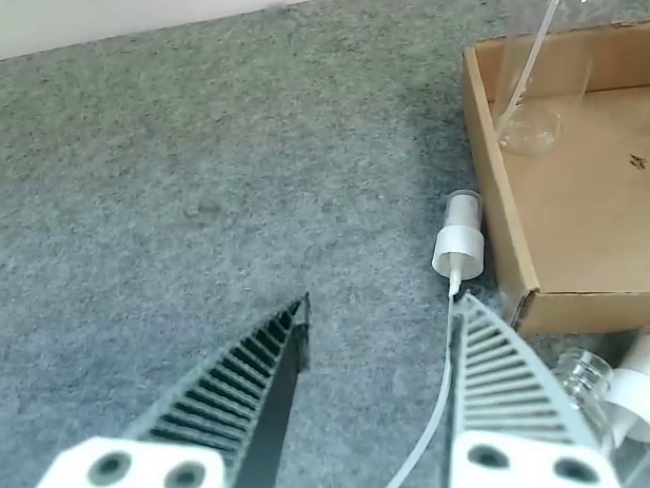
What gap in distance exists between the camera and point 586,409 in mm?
168

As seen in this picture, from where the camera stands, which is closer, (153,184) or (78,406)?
(78,406)

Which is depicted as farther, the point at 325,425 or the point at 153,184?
the point at 153,184

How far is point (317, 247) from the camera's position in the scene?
0.821 ft

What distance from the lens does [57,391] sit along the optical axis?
0.23 m

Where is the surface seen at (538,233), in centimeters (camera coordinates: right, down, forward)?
(10.5, -0.5, 23.4)

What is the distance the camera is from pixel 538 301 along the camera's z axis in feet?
0.60

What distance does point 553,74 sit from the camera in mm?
240

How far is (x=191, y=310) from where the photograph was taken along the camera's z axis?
0.790 ft

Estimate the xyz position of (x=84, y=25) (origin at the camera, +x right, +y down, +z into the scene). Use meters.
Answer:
(-0.195, -0.177, 0.385)

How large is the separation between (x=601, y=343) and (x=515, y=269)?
56mm

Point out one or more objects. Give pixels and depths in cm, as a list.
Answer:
- cardboard box (608, 215): 23.4 cm

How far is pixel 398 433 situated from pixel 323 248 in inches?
3.83

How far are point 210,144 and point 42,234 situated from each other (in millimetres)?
113

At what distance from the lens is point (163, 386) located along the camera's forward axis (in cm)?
22.1

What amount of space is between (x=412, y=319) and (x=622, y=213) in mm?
116

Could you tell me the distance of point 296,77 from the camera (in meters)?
0.33

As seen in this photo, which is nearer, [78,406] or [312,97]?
[78,406]
